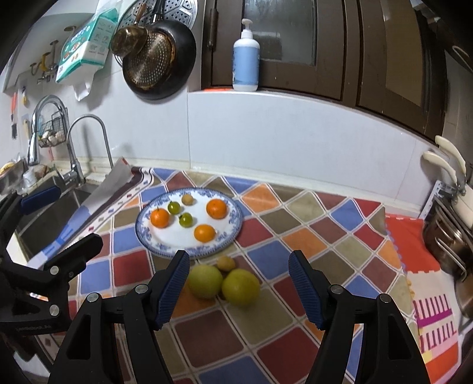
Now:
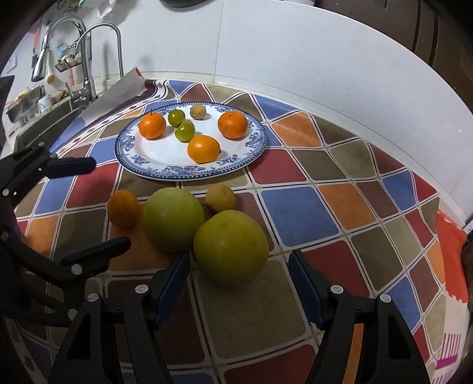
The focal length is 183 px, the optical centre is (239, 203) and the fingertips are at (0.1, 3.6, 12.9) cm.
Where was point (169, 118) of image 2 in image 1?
[169, 209]
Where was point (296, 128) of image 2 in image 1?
[260, 196]
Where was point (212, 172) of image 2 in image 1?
[215, 248]
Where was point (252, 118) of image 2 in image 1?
[226, 196]
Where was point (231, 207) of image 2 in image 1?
[234, 267]
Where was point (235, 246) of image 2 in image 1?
[244, 285]
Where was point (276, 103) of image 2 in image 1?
[242, 180]
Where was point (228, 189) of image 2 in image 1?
[229, 257]
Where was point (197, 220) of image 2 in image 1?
[220, 279]
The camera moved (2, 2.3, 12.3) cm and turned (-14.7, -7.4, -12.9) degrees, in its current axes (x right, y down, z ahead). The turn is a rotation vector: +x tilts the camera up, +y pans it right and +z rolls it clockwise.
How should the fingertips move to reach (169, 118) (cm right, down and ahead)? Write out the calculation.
Match in image 1: (169, 209)
Lens distortion: too large to triangulate
Estimated depth ≈ 24.4 cm
Right of the camera ≈ -10.8 cm
Down from the camera ≈ -13.1 cm
From the fingertips = (right, down, depth) - fingertips = (-10.8, -13.1, 24.4) - (0.1, 3.6, 12.9) = (-10.9, -16.7, 11.5) cm
Would the fingertips close on that exact spot? no
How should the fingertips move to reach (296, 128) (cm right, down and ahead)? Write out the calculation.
Match in image 1: (260, 196)
Lens distortion: too large to triangulate
Estimated depth ≈ 27.9 cm
Right of the camera ≈ 9.8 cm
Down from the camera ≈ -12.6 cm
From the fingertips = (right, down, depth) - fingertips = (9.8, -12.6, 27.9) - (0.1, 3.6, 12.9) = (9.7, -16.2, 15.0) cm
Would the fingertips close on that exact spot? no
